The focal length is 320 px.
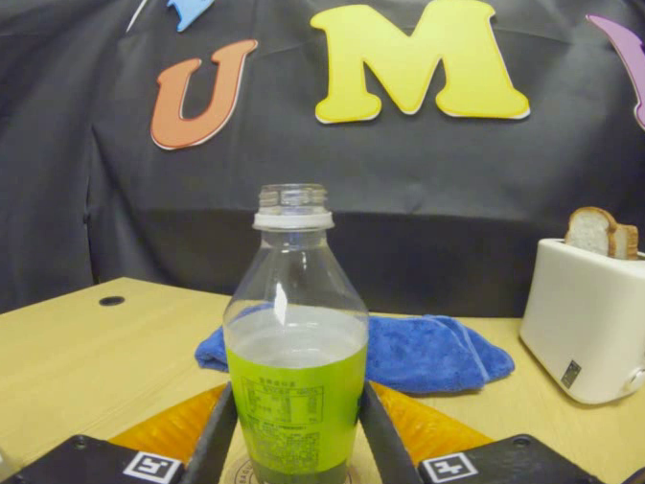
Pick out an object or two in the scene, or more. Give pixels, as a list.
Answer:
- water bottle (296, 351)

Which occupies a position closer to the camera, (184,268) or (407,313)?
(407,313)

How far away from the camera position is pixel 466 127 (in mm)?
388

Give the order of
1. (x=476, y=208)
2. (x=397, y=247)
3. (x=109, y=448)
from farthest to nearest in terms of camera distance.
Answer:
(x=397, y=247) → (x=476, y=208) → (x=109, y=448)

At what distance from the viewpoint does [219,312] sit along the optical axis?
0.49 m

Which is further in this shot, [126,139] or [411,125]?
[126,139]

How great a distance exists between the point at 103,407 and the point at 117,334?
20.4 centimetres

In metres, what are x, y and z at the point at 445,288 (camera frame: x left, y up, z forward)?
(-0.189, -0.078, 0.439)

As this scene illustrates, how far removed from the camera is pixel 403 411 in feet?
0.34

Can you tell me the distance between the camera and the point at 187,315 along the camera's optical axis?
1.541 ft

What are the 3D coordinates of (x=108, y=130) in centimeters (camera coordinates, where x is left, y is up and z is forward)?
(66.7, 41.2, 73.8)

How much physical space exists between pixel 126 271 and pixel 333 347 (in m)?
0.86

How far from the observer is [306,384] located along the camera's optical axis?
0.10m

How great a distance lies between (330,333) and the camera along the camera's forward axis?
0.11m

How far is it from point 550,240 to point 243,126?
56.4 cm

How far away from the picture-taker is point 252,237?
559mm

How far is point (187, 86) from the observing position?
0.62 metres

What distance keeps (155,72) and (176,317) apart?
788 mm
